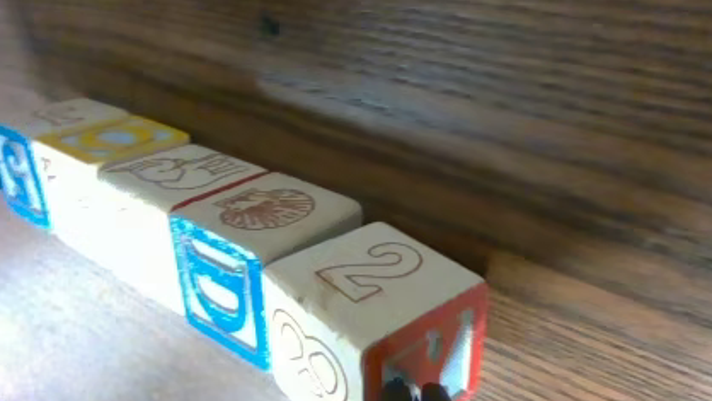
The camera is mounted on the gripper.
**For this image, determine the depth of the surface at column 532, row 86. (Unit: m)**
About 0.092 meters.

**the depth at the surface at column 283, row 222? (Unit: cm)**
About 11.6 centimeters.

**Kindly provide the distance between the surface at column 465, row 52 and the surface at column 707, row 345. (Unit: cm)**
About 6.5 centimeters.

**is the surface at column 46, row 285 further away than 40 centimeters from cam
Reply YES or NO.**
NO.

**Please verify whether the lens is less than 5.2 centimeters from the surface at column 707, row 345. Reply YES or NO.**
NO.

